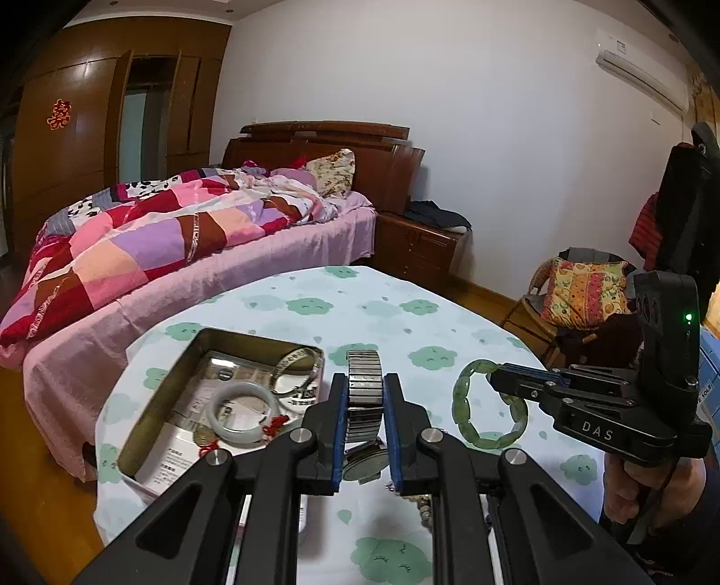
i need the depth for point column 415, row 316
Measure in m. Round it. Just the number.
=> 0.45
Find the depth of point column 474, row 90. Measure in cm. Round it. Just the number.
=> 134
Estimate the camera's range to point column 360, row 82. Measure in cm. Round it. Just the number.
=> 165
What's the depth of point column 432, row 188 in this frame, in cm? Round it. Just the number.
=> 181
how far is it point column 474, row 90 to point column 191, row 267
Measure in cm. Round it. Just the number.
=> 199
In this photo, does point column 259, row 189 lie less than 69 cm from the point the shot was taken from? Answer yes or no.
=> No
